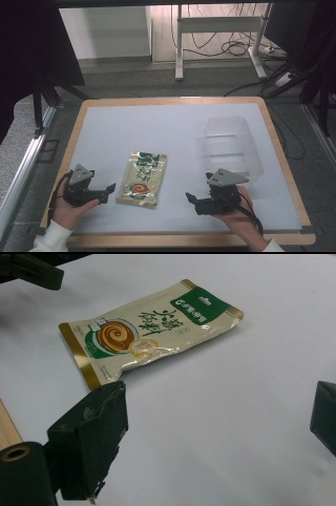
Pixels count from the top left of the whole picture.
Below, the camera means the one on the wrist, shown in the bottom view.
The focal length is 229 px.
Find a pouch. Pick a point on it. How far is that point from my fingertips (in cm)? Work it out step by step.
Where the fingertips would meet: pixel (216, 392), depth ≈ 11.2 cm
Pouch: pixel (145, 333), depth ≈ 25.2 cm
Ahead = object depth − fingertip depth = 25.2 − 11.2 = 14.0 cm
Right of the fingertips ≈ -6.8 cm
Down from the fingertips ≈ -5.8 cm
Straight-line distance = √(ahead² + right² + down²) = √(14.0² + (-6.8)² + (-5.8)²) = 16.6 cm
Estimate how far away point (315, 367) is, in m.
0.236
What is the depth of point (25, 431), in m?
0.197
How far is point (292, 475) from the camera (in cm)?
17.1
